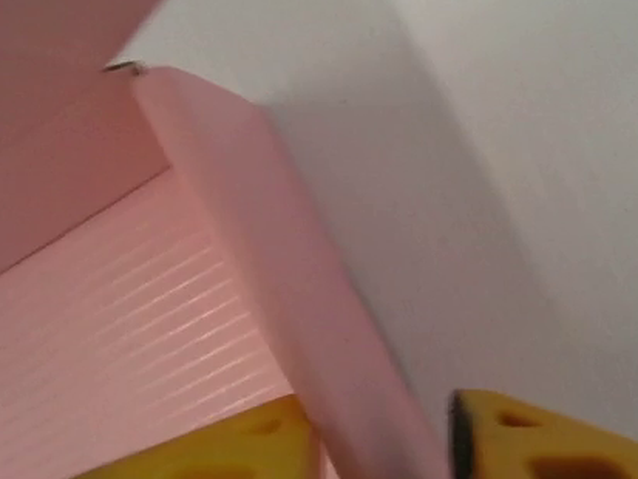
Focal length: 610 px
[request] Moving forward 5 inches along where it's aimed, does the hand stay short of the paper box at pixel (78, 336)? (Y/N)
[reply] N
[request] How far is the paper box at pixel (78, 336) displaced sideways from the gripper fingers in inches?
[reply] left by 3.2 inches
